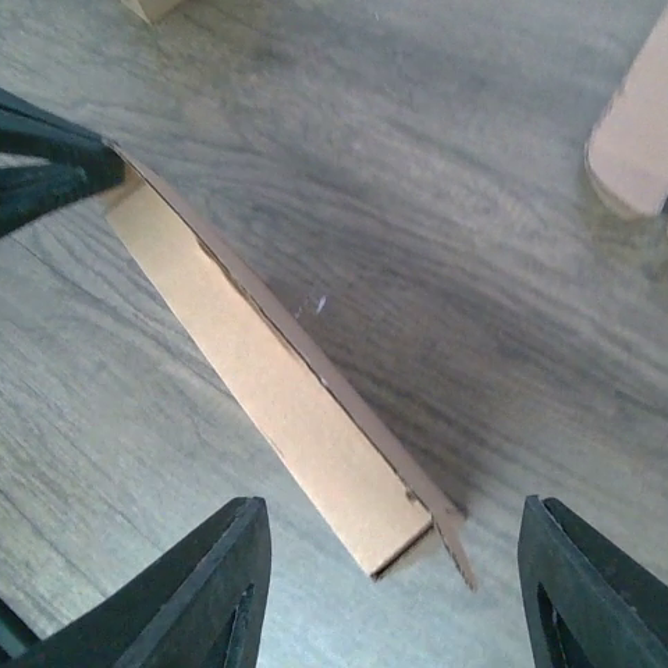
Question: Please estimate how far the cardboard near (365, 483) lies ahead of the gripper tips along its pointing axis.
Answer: Approx. 7.2 cm.

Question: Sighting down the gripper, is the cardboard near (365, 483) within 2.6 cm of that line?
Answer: No.

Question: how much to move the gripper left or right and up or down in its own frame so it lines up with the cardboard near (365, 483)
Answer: 0.9 cm to the left, then 5.1 cm down.

